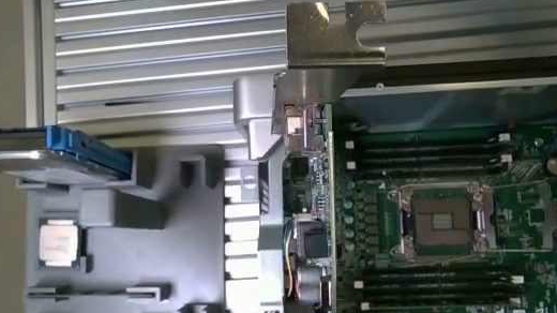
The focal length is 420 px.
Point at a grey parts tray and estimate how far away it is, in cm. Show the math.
Pixel: (144, 280)
Edges: (28, 244), (223, 242)
Size in the image = √((223 − 28)² + (244 − 242)²) = 195 px
Physical size ≈ 21.2 cm
Depth = focal length × physical size ÷ size in the image = 420 × 21.2 ÷ 195 = 45.7 cm
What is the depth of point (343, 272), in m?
0.419
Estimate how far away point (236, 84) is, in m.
0.290
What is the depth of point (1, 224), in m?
1.397
